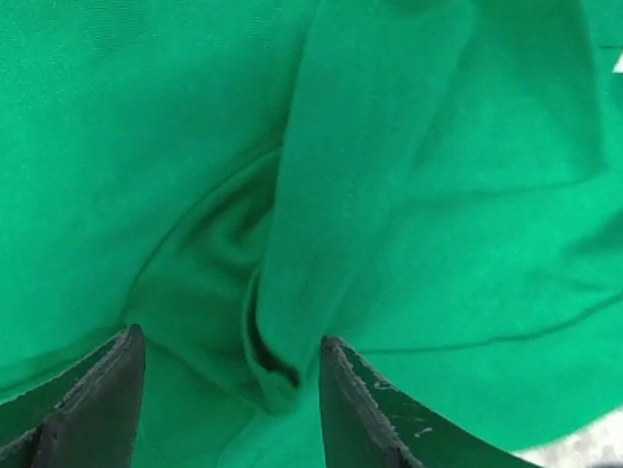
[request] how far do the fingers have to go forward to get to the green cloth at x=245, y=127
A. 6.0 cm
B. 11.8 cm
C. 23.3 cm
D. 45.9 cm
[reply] A. 6.0 cm
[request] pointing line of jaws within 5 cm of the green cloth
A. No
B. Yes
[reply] B. Yes
